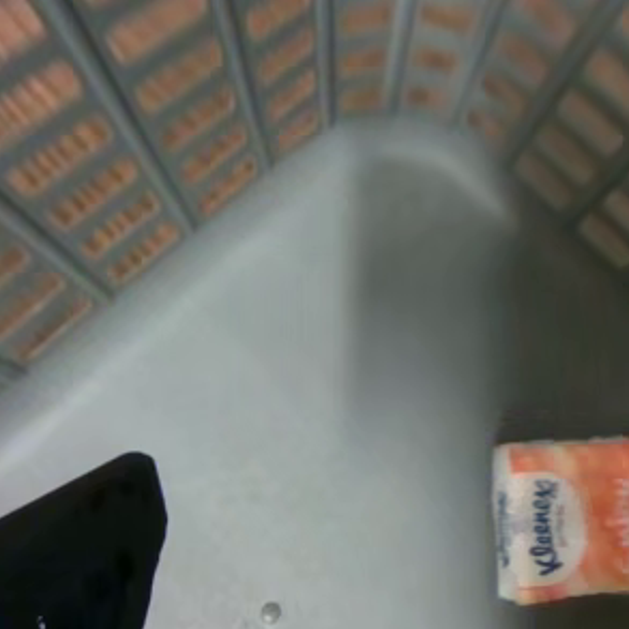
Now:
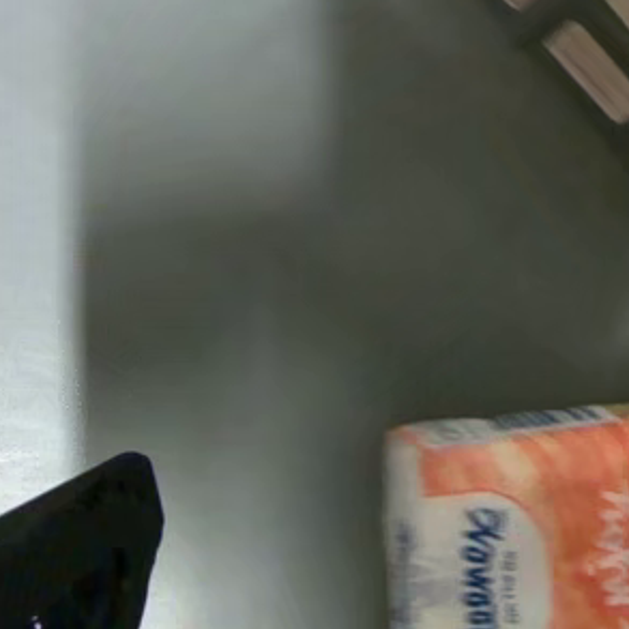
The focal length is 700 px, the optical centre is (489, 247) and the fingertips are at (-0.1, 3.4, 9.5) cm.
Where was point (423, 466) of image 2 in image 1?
[512, 457]
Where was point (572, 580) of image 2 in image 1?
[598, 527]
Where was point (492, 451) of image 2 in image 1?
[550, 451]
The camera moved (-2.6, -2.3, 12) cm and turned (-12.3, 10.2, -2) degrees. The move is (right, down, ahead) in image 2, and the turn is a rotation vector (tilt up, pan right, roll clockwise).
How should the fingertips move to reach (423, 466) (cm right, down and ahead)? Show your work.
In image 1: (512, 457)
Lens distortion: small
Without the rotation = (512, 457) rotated by (12.3, -10.2, 2) degrees = (383, 300)
Disparity in y = 300 - 466 = -166 px
Pixels from centre = 300 - 247 = 53 px
Depth = (focal length * move down - pixels from centre * move ahead) / disparity = (700 * (-2.3) - 53 * 12) / (-166) = (-1610 - 636) / (-166) = -2246 / (-166) = 13.5 cm
Right of the camera = (x - centre x) * depth / focal length = (423 - 489) * 13.5 / 700 = -1.3 cm
Down from the camera = (y - centre y) * depth / focal length = (466 - 247) * 13.5 / 700 = 4.2 cm
Offset = (right, down, depth) - fingertips = (-1.3, 4.2, 13.5) - (-0.1, 3.4, 9.5) = (-1.2, 0.8, 4.0) cm
Between the fingers? no
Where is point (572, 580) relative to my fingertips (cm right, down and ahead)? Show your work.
In image 1: (598, 527)
Lens distortion: small
Without the rotation = (598, 527) rotated by (12.3, -10.2, 2) degrees = (463, 363)
Disparity in y = 363 - 580 = -217 px
Pixels from centre = 363 - 247 = 116 px
Depth = (focal length * move down - pixels from centre * move ahead) / disparity = (700 * (-2.3) - 116 * 12) / (-217) = (-1610 - 1392) / (-217) = -3002 / (-217) = 13.8 cm
Right of the camera = (x - centre x) * depth / focal length = (572 - 489) * 13.8 / 700 = 1.6 cm
Down from the camera = (y - centre y) * depth / focal length = (580 - 247) * 13.8 / 700 = 6.6 cm
Offset = (right, down, depth) - fingertips = (1.6, 6.6, 13.8) - (-0.1, 3.4, 9.5) = (1.7, 3.2, 4.3) cm
Between the fingers? no
